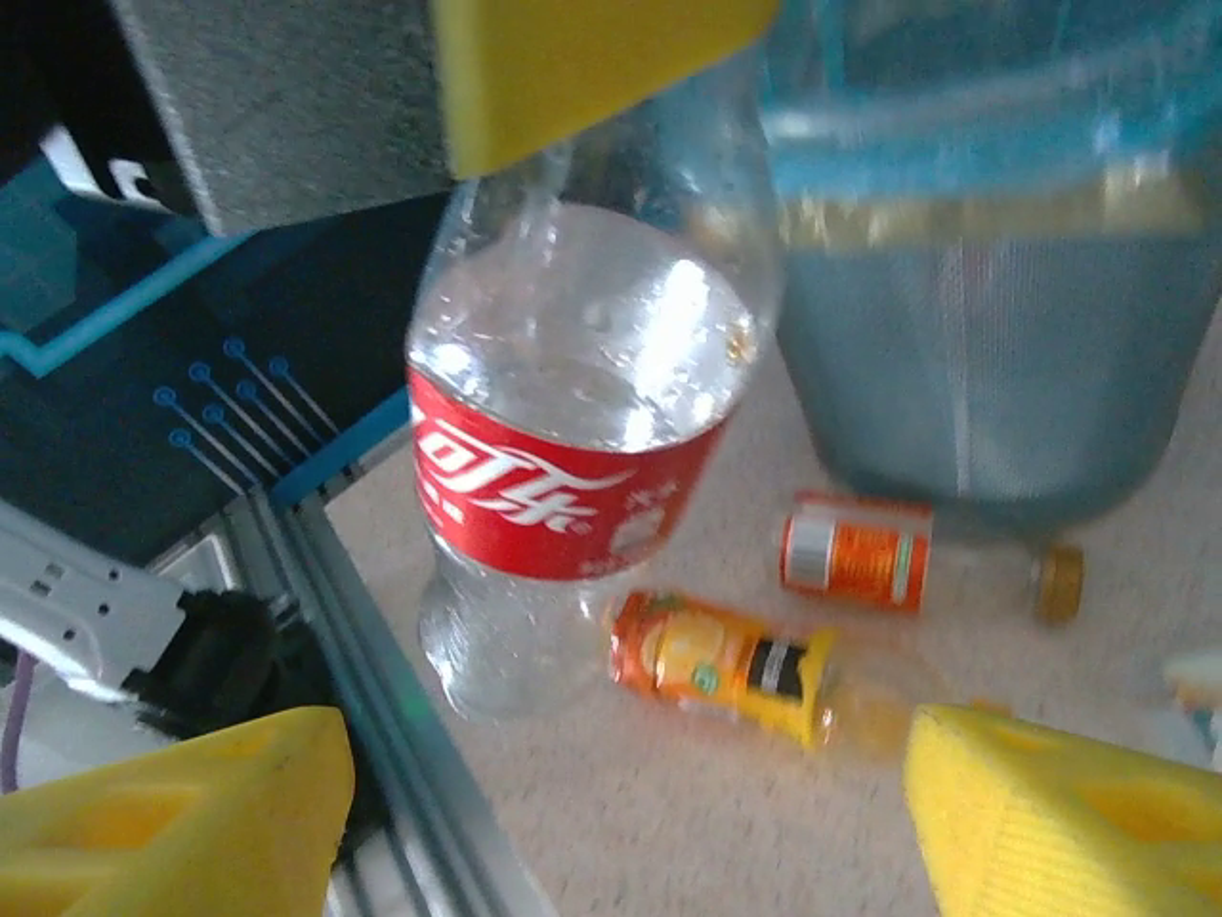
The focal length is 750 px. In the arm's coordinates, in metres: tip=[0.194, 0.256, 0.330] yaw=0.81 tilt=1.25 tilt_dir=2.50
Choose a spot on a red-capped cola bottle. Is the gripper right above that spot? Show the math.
Red-capped cola bottle: pixel (573, 459)
Where the gripper would land: below the image
Error right in the image ~ -0.007 m
Error up in the image ~ 0.048 m
Image right, in the arm's axes = (cos(yaw), sin(yaw)) = (cos(0.81), sin(0.81)) = (0.689, 0.724)
Image up, in the arm's axes = (-sin(yaw), cos(yaw)) = (-0.724, 0.689)
Move = error right * image right + error up * image up = -0.007 * (0.689, 0.724) + 0.048 * (-0.724, 0.689) = (-0.040, 0.028) m
Target = tip + move = (0.194, 0.256) + (-0.040, 0.028) = (0.154, 0.284) m
Length of the move = sqrt((-0.040)**2 + 0.028**2) = 0.049 m
Lined up (within 0.02 m)? 0.049 >= 0.02, so no
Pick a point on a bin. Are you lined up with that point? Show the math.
Bin: pixel (993, 325)
Where the gripper would land: below the image
Error right in the image ~ 0.115 m
Error up in the image ~ 0.213 m
Image right, in the arm's axes = (cos(yaw), sin(yaw)) = (cos(0.81), sin(0.81)) = (0.689, 0.724)
Image up, in the arm's axes = (-sin(yaw), cos(yaw)) = (-0.724, 0.689)
Move = error right * image right + error up * image up = 0.115 * (0.689, 0.724) + 0.213 * (-0.724, 0.689) = (-0.075, 0.230) m
Target = tip + move = (0.194, 0.256) + (-0.075, 0.230) = (0.119, 0.486) m
Length of the move = sqrt((-0.075)**2 + 0.230**2) = 0.242 m
Lined up (within 0.02 m)? 0.242 >= 0.02, so no
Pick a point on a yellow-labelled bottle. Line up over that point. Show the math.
Yellow-labelled bottle: pixel (726, 660)
Where the gripper would land: below the image
Error right in the image ~ -0.033 m
Error up in the image ~ 0.156 m
Image right, in the arm's axes = (cos(yaw), sin(yaw)) = (cos(0.81), sin(0.81)) = (0.689, 0.724)
Image up, in the arm's axes = (-sin(yaw), cos(yaw)) = (-0.724, 0.689)
Move = error right * image right + error up * image up = -0.033 * (0.689, 0.724) + 0.156 * (-0.724, 0.689) = (-0.136, 0.084) m
Target = tip + move = (0.194, 0.256) + (-0.136, 0.084) = (0.058, 0.340) m
Length of the move = sqrt((-0.136)**2 + 0.084**2) = 0.160 m
Lined up to begin with (within 0.02 m)? 0.160 >= 0.02, so no
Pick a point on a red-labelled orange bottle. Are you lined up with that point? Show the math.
Red-labelled orange bottle: pixel (860, 554)
Where the gripper would land: below the image
Error right in the image ~ 0.045 m
Error up in the image ~ 0.204 m
Image right, in the arm's axes = (cos(yaw), sin(yaw)) = (cos(0.81), sin(0.81)) = (0.689, 0.724)
Image up, in the arm's axes = (-sin(yaw), cos(yaw)) = (-0.724, 0.689)
Move = error right * image right + error up * image up = 0.045 * (0.689, 0.724) + 0.204 * (-0.724, 0.689) = (-0.117, 0.173) m
Target = tip + move = (0.194, 0.256) + (-0.117, 0.173) = (0.077, 0.429) m
Length of the move = sqrt((-0.117)**2 + 0.173**2) = 0.209 m
Lined up (within 0.02 m)? 0.209 >= 0.02, so no
